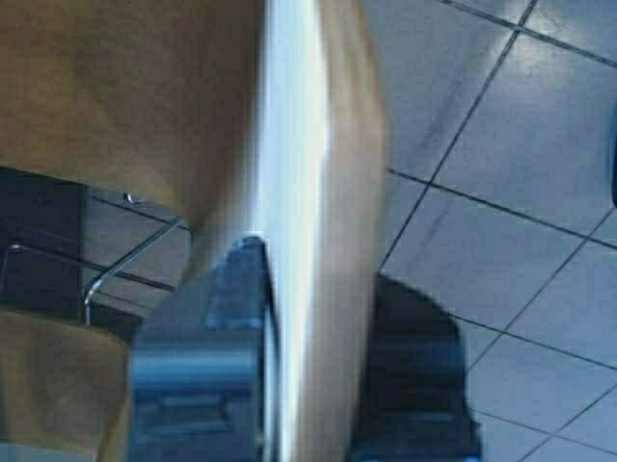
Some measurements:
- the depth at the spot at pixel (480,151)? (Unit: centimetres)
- Roughly 97.0 centimetres.
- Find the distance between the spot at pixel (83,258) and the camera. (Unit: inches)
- Its depth is about 46.1 inches.
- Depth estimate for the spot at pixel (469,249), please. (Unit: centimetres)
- Looks like 111.2 centimetres.
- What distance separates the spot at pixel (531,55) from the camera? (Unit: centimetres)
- The spot at pixel (531,55) sits about 85.5 centimetres away.
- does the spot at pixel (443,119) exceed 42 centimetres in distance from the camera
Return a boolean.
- true
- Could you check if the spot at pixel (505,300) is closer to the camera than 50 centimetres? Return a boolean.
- false
